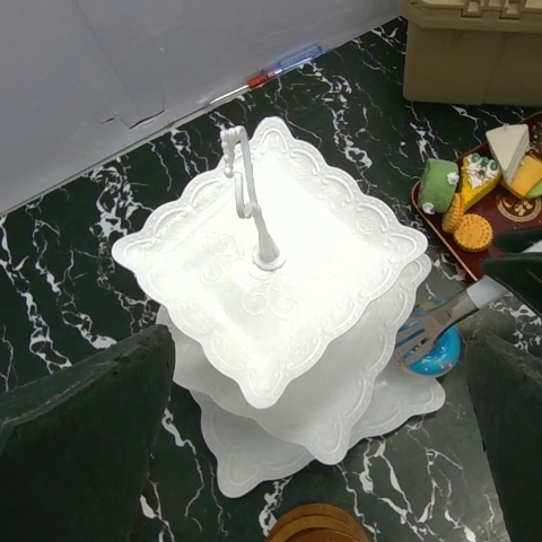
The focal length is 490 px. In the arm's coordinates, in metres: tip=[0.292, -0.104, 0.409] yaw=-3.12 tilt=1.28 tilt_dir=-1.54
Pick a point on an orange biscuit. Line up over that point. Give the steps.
Orange biscuit: pixel (455, 211)
Going straight down, the gripper lands at: (328, 424)
Error right in the image ≈ 0.144 m
Error up in the image ≈ 0.245 m
Image right, in the arm's axes = (cos(yaw), sin(yaw)) = (cos(-3.12), sin(-3.12)) = (-1.000, -0.022)
Image up, in the arm's axes = (-sin(yaw), cos(yaw)) = (0.022, -1.000)
Move = error right × image right + error up × image up = 0.144 × (-1.000, -0.022) + 0.245 × (0.022, -1.000) = (-0.139, -0.248) m
Target = tip + move = (0.292, -0.104) + (-0.139, -0.248) = (0.153, -0.352) m
Distance to move = √((-0.139)² + (-0.248)²) = 0.284 m
Lined up before moving (within 0.02 m)? 0.284 ≥ 0.02, so no
